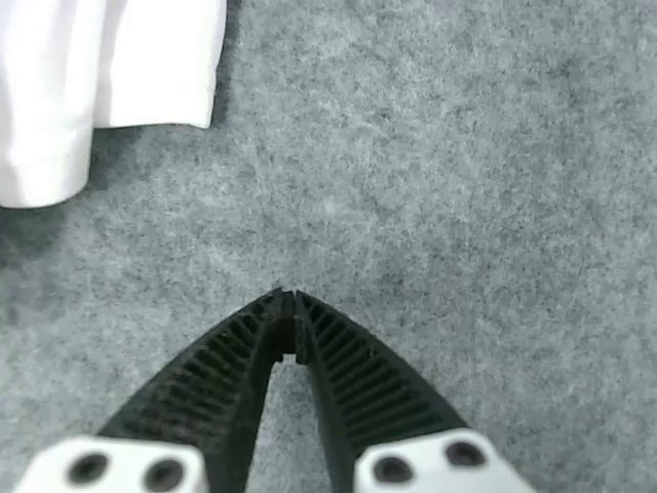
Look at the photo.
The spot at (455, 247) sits 157 mm from the camera.
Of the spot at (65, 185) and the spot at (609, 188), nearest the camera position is the spot at (65, 185).
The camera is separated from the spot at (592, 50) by 165 mm.
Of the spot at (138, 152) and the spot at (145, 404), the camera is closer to the spot at (145, 404).
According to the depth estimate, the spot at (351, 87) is 156 mm from the camera.
